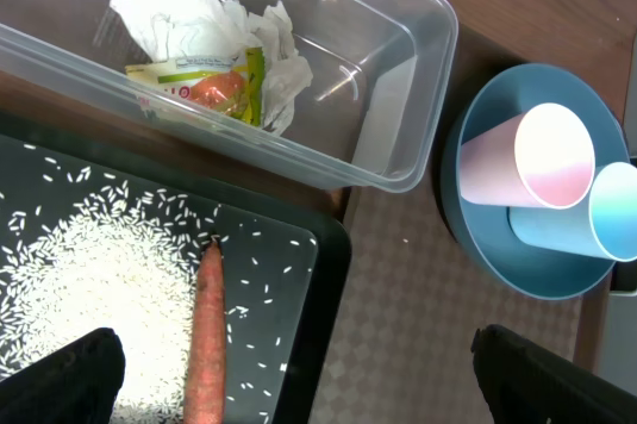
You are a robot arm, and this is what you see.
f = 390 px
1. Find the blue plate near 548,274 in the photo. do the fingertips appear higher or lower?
lower
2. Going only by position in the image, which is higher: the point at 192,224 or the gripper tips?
the point at 192,224
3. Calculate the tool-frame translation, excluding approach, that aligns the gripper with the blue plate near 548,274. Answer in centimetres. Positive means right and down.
[22.7, 13.1]
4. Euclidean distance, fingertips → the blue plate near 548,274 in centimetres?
33.8
